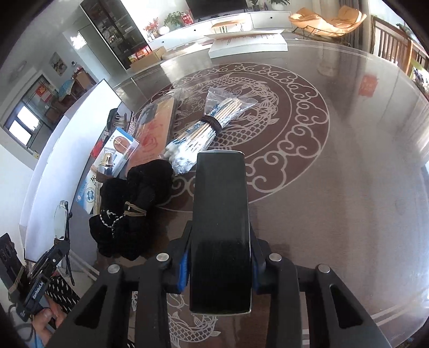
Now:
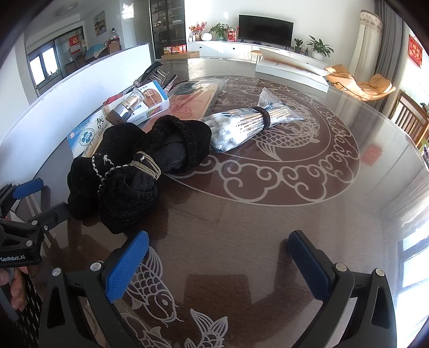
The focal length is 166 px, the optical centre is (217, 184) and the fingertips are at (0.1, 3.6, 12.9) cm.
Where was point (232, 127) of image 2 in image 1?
[183, 153]
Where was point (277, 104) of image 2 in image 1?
[224, 102]
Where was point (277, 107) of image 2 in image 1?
[224, 106]
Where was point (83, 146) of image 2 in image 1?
[91, 203]
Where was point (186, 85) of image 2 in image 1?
[148, 110]
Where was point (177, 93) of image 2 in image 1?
[143, 122]
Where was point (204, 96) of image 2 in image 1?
[164, 118]
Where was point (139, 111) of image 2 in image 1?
[117, 159]
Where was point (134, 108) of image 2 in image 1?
[111, 161]
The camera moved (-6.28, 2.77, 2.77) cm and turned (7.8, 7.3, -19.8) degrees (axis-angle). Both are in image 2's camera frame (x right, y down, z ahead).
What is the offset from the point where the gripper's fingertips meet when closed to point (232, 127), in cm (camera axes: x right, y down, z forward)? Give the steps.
Same point in image 1: (183, 153)
Lens distortion: small
With the camera's turn undone = (183, 153) rotated by (-7.8, -7.3, 19.8) degrees = (171, 162)
Parallax in x = 171 - 232 = -61 px
Pixels from centre = 171 - 217 = -46 px
Depth = (focal length × move right - pixels from centre × move ahead) / parallax = (166 × (-6.28) - (-46) × 2.77) / (-61) = (-1042.48 - (-127.42)) / (-61) = -915.06 / (-61) = 15.0 cm
Right of the camera ≈ 1.5 cm
Down from the camera ≈ -5.3 cm
From the fingertips = (right, down, depth) - fingertips = (1.5, -5.3, 15.0) - (0.1, 3.6, 12.9) = (1.4, -8.9, 2.1) cm
Is that point where the fingertips would close? no
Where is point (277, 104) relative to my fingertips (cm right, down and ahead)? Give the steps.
Same point in image 1: (224, 102)
Lens distortion: too large to triangulate
Depth by eye ≈ 18.9 cm
Right of the camera ≈ 7.9 cm
Down from the camera ≈ -10.5 cm
From the fingertips = (right, down, depth) - fingertips = (7.9, -10.5, 18.9) - (0.1, 3.6, 12.9) = (7.8, -14.1, 6.0) cm
Is that point where the fingertips would close? no
